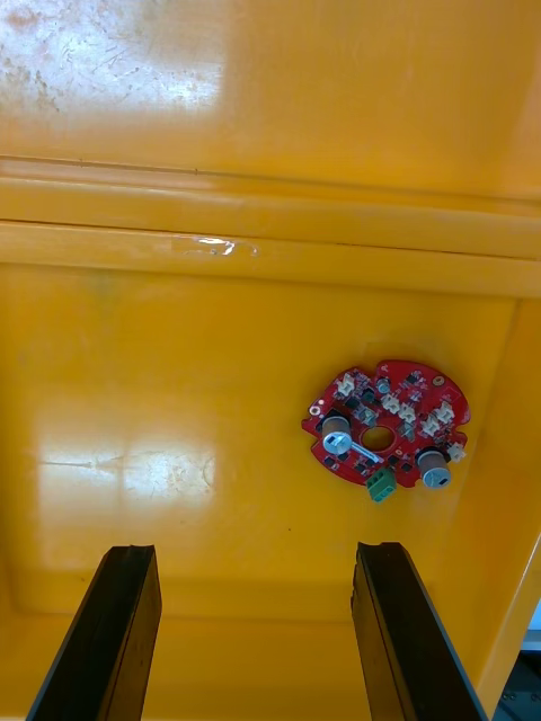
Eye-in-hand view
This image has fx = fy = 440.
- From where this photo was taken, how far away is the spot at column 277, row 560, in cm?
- 30.4 cm.
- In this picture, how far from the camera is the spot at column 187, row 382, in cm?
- 25.2 cm.
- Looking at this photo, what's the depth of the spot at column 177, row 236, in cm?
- 16.1 cm.
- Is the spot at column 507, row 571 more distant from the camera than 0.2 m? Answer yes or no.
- Yes.
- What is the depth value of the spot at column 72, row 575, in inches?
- 12.0 in.
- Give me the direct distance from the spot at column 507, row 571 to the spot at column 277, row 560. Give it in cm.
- 14.1 cm.
